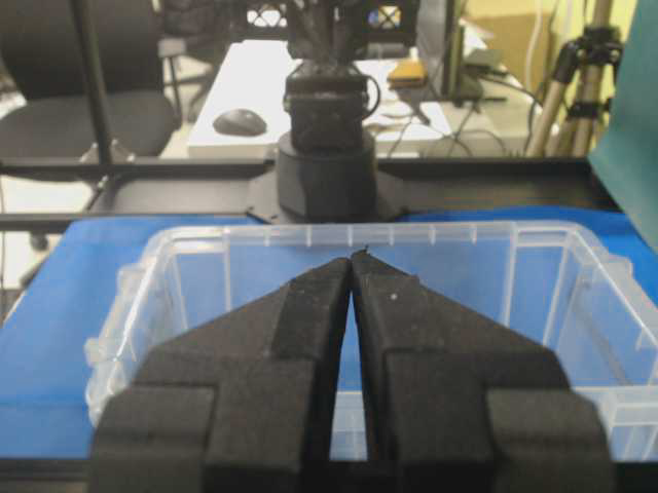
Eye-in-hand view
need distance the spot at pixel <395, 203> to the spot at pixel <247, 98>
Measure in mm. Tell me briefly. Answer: The distance is about 751mm.
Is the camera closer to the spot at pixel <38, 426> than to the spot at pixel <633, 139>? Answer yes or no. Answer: yes
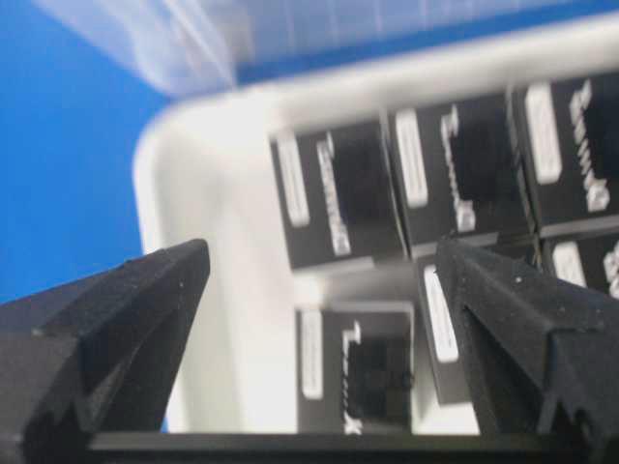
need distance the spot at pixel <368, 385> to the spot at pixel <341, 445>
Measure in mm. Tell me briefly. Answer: The distance is about 175mm.
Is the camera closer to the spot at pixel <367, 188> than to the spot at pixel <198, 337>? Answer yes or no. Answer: yes
